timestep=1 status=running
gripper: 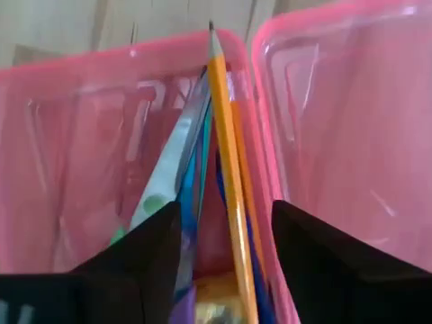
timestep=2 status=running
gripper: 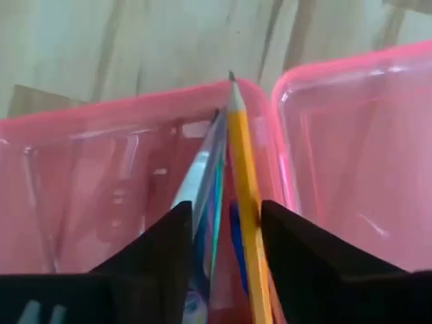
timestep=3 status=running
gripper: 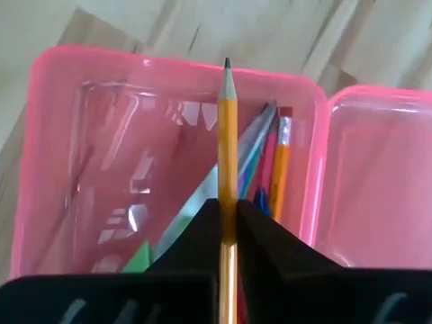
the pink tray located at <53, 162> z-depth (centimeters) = 14.9
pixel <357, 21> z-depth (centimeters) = 16.9
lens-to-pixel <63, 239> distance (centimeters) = 15.1
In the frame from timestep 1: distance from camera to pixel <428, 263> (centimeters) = 17.8
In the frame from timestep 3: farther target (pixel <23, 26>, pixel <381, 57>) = pixel <381, 57>
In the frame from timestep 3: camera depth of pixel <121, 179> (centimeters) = 15.4
